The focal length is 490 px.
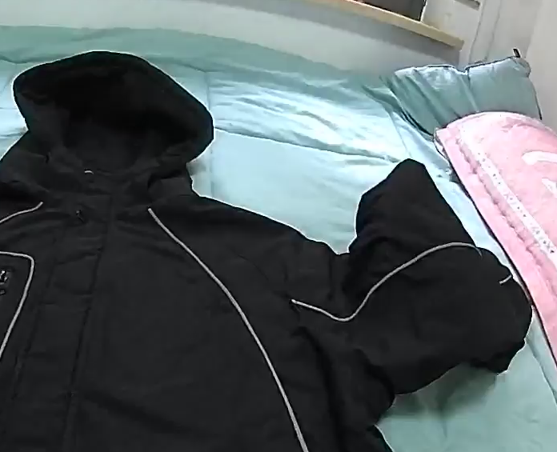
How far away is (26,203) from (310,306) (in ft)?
1.053

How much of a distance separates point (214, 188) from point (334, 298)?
23.4 cm

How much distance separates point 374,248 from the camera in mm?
455

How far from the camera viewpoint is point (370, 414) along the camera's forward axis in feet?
1.146

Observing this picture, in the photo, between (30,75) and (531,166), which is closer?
(30,75)

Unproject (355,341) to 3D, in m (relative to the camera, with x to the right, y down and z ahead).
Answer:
(0.066, 0.092, 0.397)

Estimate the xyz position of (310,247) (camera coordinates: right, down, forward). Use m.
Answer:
(0.036, 0.023, 0.545)

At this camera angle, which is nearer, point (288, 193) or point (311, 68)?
point (288, 193)

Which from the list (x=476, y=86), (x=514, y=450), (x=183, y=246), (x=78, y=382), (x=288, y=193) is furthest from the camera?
(x=476, y=86)

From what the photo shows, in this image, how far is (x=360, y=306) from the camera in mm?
439

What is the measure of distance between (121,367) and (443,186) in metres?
0.662

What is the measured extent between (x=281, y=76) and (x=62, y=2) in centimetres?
48.9

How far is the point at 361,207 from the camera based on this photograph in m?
0.512

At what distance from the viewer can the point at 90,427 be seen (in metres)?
0.283

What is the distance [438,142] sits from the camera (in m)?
0.955

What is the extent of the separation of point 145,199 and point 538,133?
29.35 inches

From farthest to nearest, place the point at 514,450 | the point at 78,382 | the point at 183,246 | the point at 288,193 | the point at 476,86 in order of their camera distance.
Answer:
the point at 476,86, the point at 288,193, the point at 183,246, the point at 514,450, the point at 78,382

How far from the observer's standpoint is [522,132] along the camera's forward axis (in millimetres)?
848

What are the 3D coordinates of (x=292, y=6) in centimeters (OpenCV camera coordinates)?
(5.5, -49.0, 102.6)

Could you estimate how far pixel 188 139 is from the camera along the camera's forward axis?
2.081 feet

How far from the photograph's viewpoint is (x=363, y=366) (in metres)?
0.369

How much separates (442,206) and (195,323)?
263mm
